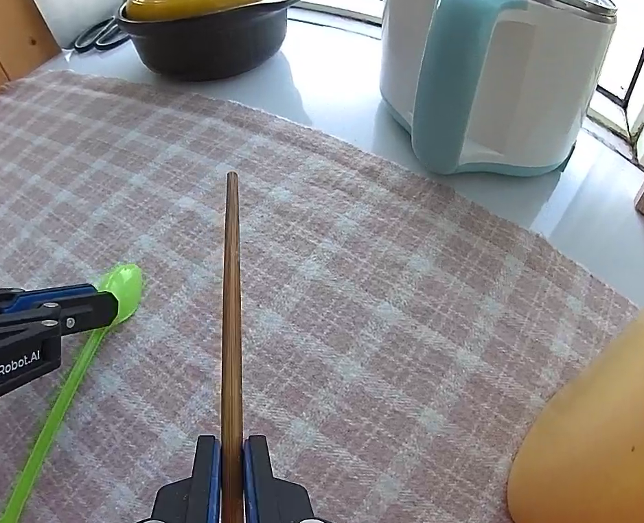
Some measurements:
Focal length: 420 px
Question: Between the spot at (x=500, y=442) and the spot at (x=255, y=293), what's the distance, in centimeters? A rough figure will do. Just the number.
Answer: 15

Question: Who's closer to the camera, the spot at (x=255, y=293) or the spot at (x=312, y=17)?
Answer: spot at (x=255, y=293)

Question: What's the distance to the spot at (x=408, y=43) from the camera position, in centimeters? A rough figure will do. Just the number.
Answer: 25

Question: What's the camera depth reading for the spot at (x=500, y=442), in centimeters? A rough figure will do. Just the number.
Answer: 19

Question: depth from camera for the spot at (x=105, y=145)
Measure in centimeters. A rough figure will do. Just the number.
Answer: 31

Question: Does the gap between the lens and the spot at (x=213, y=186) exceed 50 centimeters?
Answer: No

Question: How far from the spot at (x=128, y=60) is the spot at (x=408, y=43), in centimeters? A rough figure will do. Just the number.
Answer: 32

Question: distance from camera to the spot at (x=128, y=60), in centimeters? A rough figure will do. Just the number.
Answer: 41

